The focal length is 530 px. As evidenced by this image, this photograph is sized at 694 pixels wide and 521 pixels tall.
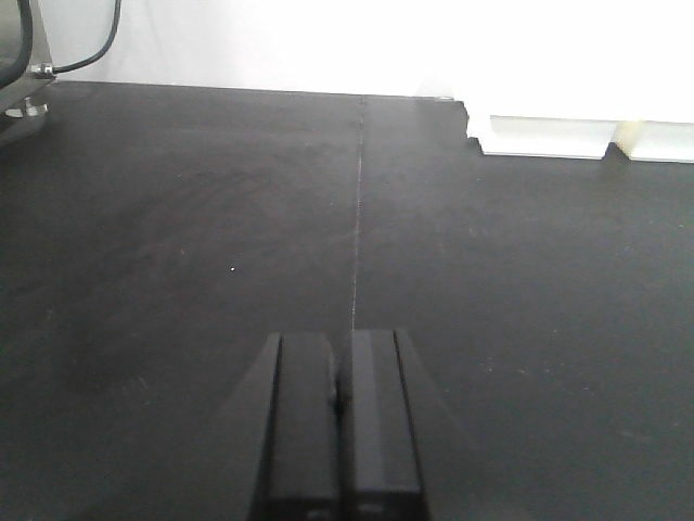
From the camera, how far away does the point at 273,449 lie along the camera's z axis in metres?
0.08

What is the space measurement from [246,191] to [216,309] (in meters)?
0.17

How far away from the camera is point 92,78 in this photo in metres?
0.79

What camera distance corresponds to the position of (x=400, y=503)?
7.0 cm

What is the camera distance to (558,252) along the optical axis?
43.4cm

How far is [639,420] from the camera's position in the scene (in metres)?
0.30

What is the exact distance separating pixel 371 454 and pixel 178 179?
1.588 feet

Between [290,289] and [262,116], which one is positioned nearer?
[290,289]

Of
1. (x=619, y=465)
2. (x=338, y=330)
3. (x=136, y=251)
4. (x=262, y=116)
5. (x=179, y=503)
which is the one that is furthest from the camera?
(x=262, y=116)

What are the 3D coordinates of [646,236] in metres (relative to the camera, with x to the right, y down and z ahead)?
(0.266, 0.000, 0.462)

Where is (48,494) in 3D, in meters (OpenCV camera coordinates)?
(-0.134, 0.120, 0.251)

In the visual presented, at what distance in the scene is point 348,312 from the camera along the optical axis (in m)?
0.36

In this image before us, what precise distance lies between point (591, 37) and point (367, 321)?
58.2 cm

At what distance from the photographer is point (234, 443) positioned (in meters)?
0.08

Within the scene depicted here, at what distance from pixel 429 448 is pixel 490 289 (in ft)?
1.08

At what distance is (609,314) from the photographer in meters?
0.37

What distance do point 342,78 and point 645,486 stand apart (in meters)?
0.64

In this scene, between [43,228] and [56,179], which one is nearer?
[43,228]

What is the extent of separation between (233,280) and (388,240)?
5.18 inches

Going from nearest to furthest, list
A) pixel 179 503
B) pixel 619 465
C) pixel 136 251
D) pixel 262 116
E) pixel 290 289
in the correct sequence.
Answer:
pixel 179 503, pixel 619 465, pixel 290 289, pixel 136 251, pixel 262 116

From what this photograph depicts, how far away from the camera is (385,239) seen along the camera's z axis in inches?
17.41

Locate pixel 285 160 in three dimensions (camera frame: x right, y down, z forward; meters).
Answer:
(-0.053, -0.082, 0.573)

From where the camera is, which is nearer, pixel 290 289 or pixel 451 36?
pixel 290 289
